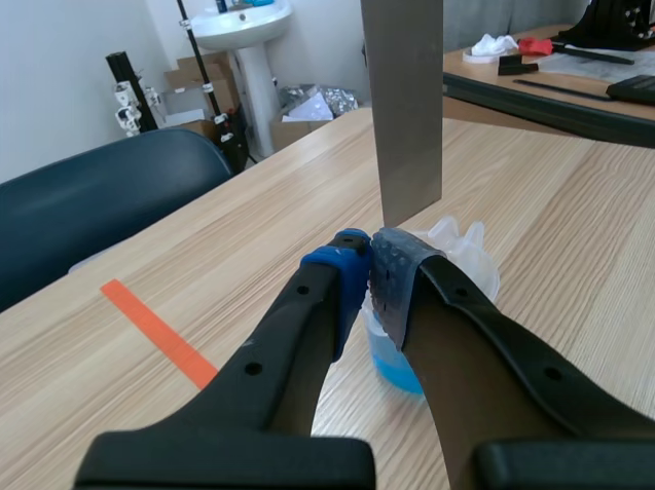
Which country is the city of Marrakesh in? Morocco.
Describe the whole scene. A black gripper reaches over a light wood-grain table, with a clear container and an upright grey panel just beyond its fingertips. Behind the table are a dark chair, a white sink and some cardboard boxes. Another desk with assorted items stands at the upper right.
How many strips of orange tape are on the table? There is one strip of orange tape on the table.
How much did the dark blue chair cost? I can't tell its price from the photo.
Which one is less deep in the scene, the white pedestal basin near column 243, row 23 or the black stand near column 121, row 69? The black stand.
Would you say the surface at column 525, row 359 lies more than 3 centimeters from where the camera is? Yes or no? Yes.
